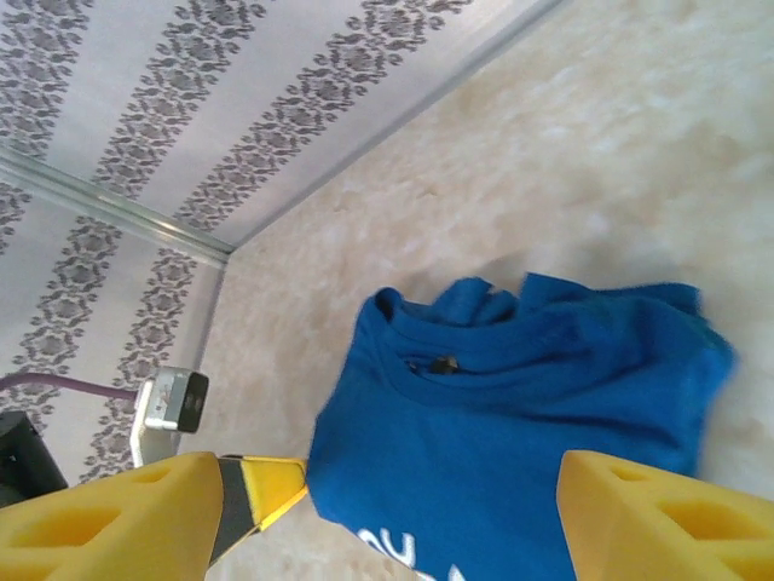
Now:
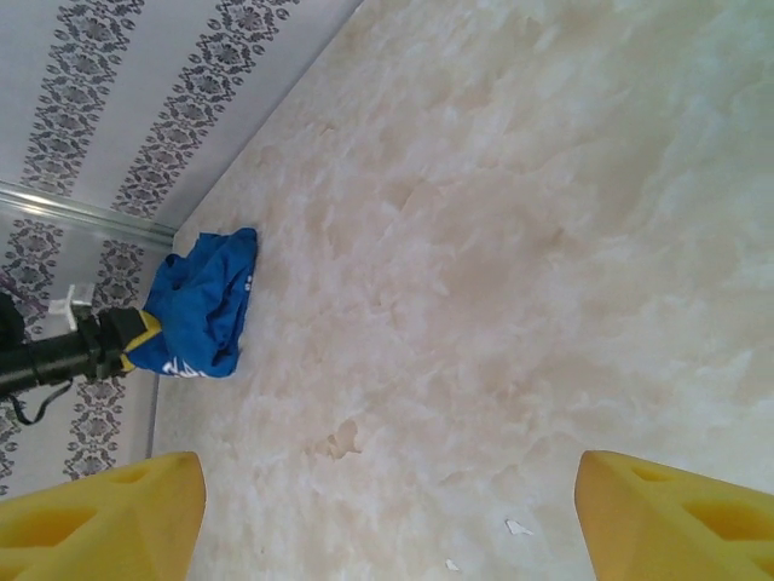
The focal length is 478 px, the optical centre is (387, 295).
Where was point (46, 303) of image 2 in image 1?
[92, 306]
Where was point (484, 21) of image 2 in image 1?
[656, 123]
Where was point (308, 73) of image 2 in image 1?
[411, 125]
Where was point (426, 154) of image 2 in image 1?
[557, 261]
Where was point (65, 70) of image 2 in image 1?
[159, 83]
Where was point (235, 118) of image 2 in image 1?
[319, 152]
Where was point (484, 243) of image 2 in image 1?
hidden
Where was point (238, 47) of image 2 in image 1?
[340, 85]
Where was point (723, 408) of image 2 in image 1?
out of view
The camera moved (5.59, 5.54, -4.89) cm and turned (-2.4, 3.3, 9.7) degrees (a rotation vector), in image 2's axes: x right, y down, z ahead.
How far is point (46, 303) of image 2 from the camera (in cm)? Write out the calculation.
Same point in image 1: (92, 306)
Lens distortion: small
Corrected for the turn = (92, 306) rotated by (2.4, -3.3, -9.7) degrees = (58, 340)
Disparity in y = 340 - 303 = 37 px
Pixels from centre = 340 - 295 = 45 px
Depth = (focal length * move down - pixels from centre * move ahead) / disparity = (478 * 5.54 - 45 * (-4.89)) / 37 = (2648.12 - (-220.05)) / 37 = 2868.17 / 37 = 77.5 cm
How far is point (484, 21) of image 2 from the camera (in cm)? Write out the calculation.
Same point in image 1: (656, 123)
Lens distortion: small
Corrected for the turn = (656, 123) rotated by (2.4, -3.3, -9.7) degrees = (592, 65)
Disparity in x = 592 - 484 = 108 px
Pixels from centre = 592 - 387 = 205 px
Depth = (focal length * move right - pixels from centre * move ahead) / disparity = (478 * 5.59 - 205 * (-4.89)) / 108 = (2672.02 - (-1002.45)) / 108 = 3674.47 / 108 = 34.0 cm
